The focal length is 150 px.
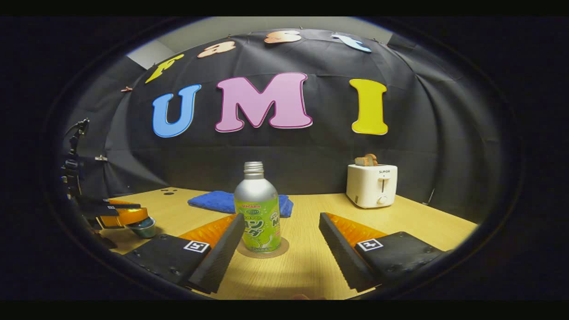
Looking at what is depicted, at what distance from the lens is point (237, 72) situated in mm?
518

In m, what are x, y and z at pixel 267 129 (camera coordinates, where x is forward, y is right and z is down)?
(0.540, -0.065, -0.128)

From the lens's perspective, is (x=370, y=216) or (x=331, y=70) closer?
(x=370, y=216)

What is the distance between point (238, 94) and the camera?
1.708 ft

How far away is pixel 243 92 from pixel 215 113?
0.498 ft

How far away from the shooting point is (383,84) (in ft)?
1.60

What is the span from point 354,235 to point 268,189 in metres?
0.14

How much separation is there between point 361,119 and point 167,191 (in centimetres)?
97.8

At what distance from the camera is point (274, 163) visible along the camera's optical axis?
0.57 meters

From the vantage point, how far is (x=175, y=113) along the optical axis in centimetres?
50.9

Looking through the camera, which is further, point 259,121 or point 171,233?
point 259,121

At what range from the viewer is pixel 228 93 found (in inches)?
20.49

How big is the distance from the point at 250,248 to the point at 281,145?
0.42 metres

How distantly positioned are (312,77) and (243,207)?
0.58 metres

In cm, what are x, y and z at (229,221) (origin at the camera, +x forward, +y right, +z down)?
(12.2, -5.2, 6.6)

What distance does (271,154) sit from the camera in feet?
1.83

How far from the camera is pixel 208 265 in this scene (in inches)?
1.97

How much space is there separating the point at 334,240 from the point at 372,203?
36.4 centimetres

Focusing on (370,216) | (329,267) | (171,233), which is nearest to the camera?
(329,267)

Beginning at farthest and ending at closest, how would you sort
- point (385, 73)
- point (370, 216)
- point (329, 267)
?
1. point (385, 73)
2. point (370, 216)
3. point (329, 267)

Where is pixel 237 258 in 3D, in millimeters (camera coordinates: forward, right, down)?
(185, -76, 186)

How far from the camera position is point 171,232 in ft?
0.74
